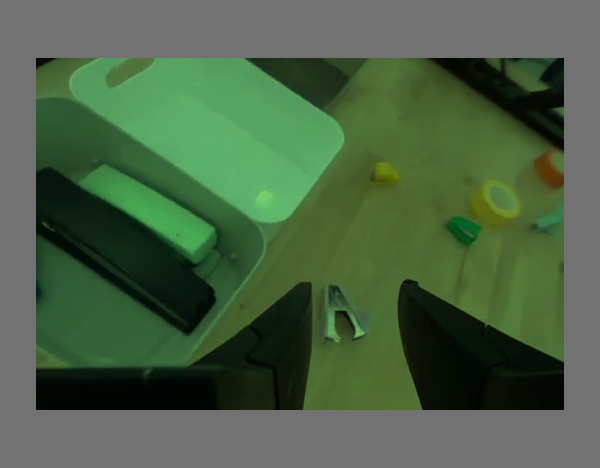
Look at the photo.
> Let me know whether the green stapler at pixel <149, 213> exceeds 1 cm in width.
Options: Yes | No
Yes
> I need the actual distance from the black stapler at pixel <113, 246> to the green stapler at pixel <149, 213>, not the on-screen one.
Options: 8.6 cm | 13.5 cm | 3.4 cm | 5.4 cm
3.4 cm
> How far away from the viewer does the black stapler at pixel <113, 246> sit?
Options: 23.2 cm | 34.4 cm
23.2 cm
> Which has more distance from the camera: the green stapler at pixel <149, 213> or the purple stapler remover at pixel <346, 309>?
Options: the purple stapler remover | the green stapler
the purple stapler remover
